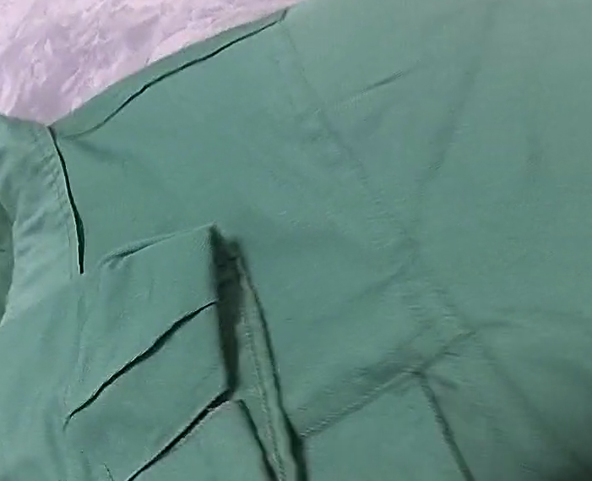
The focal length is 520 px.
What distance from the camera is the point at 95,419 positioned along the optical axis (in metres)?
0.17

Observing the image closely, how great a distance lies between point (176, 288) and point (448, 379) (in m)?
0.10

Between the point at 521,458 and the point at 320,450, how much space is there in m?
0.05

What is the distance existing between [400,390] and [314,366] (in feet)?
0.08

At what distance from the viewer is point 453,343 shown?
123mm

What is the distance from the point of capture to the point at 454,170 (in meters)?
0.14

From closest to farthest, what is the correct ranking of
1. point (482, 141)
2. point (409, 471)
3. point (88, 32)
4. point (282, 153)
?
1. point (409, 471)
2. point (482, 141)
3. point (282, 153)
4. point (88, 32)

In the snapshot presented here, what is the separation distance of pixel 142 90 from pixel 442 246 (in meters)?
0.15

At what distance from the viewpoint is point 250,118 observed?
0.596ft

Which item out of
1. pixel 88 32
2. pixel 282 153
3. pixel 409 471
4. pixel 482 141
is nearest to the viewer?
pixel 409 471

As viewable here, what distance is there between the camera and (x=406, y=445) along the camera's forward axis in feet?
0.39

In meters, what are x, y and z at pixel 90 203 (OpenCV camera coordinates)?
(-0.086, -0.020, 0.210)

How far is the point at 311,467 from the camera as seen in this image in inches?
5.00

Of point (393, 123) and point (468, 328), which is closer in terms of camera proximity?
point (468, 328)

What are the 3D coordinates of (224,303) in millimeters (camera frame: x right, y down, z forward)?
(-22, 19, 160)

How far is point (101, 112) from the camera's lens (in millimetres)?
225

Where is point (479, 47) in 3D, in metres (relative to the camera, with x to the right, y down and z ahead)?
(0.055, -0.065, 0.153)

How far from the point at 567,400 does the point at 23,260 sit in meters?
0.23

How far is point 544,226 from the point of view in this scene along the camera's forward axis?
126 mm

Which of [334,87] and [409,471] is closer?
[409,471]

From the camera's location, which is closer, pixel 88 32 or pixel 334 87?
pixel 334 87

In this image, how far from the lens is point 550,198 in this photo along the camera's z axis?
12.8 centimetres

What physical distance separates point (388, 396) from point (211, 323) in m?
0.06
